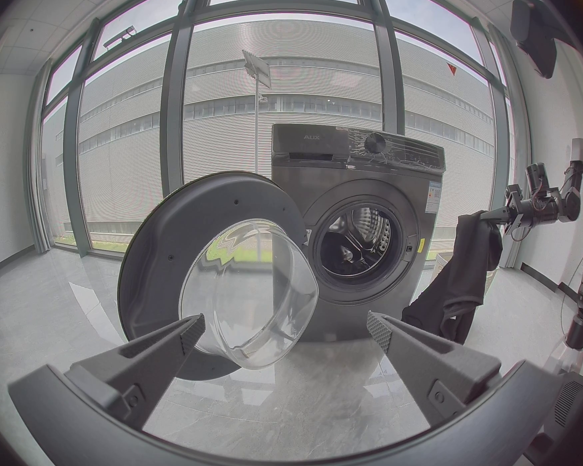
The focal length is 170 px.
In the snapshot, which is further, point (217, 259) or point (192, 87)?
point (192, 87)

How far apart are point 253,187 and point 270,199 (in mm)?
51

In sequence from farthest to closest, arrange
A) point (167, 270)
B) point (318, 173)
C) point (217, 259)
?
point (318, 173) → point (217, 259) → point (167, 270)

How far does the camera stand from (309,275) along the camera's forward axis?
1.247ft

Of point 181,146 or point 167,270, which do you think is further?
point 181,146

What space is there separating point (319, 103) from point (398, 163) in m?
0.795

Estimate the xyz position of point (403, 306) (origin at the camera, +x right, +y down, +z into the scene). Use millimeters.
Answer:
(488, 318, 645)

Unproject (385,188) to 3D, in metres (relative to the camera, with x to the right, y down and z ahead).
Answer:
(0.291, -0.134, 0.489)

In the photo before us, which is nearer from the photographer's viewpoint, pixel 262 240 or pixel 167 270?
pixel 167 270

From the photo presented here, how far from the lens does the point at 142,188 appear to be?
1.006 m

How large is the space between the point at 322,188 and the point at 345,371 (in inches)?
27.05

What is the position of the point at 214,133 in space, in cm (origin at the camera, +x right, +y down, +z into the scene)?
(-50.8, -66.0, 98.4)

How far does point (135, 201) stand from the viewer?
1045 mm

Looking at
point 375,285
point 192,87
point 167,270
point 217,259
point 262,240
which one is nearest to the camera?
point 167,270

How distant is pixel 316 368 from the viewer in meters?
0.576

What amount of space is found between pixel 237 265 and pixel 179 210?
12.4 cm

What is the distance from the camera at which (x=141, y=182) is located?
38.99 inches

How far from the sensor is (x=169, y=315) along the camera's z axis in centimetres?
20.3

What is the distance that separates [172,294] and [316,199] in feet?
1.375

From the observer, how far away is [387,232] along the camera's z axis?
0.585 metres

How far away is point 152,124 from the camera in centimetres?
84.3

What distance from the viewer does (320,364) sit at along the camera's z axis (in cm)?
59.6

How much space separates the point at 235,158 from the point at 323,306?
994mm
